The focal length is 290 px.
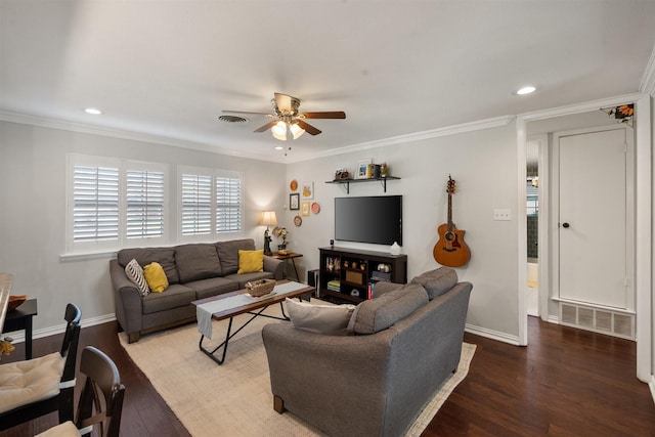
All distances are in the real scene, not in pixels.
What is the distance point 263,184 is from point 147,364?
3455 millimetres

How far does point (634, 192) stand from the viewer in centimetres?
330

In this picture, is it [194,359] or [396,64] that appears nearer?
[396,64]

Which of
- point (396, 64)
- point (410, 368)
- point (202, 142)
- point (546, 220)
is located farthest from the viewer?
point (202, 142)

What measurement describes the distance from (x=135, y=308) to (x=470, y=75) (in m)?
3.92

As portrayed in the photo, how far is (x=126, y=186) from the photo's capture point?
3.91 meters

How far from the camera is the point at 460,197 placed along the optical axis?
11.8 feet

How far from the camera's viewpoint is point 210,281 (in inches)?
159

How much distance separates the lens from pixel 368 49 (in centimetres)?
190

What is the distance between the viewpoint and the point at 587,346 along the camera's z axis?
10.3 ft

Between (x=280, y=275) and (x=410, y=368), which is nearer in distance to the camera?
(x=410, y=368)

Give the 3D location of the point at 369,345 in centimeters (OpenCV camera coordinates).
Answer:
(22, 67, 154)

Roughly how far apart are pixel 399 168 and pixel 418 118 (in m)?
0.94

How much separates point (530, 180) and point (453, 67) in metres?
5.07

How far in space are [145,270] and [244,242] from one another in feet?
5.24

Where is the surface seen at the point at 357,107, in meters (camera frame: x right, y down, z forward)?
(0.31, -1.13, 2.97)

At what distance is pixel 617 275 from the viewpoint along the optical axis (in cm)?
343

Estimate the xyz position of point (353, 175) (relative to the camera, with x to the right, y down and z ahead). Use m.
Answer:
(0.42, -0.70, 4.70)

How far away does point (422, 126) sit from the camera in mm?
3641

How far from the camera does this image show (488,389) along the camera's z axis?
236cm

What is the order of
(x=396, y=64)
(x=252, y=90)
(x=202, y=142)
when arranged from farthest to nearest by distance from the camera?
(x=202, y=142)
(x=252, y=90)
(x=396, y=64)

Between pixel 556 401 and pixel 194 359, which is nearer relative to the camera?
pixel 556 401

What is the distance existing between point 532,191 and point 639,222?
404 cm
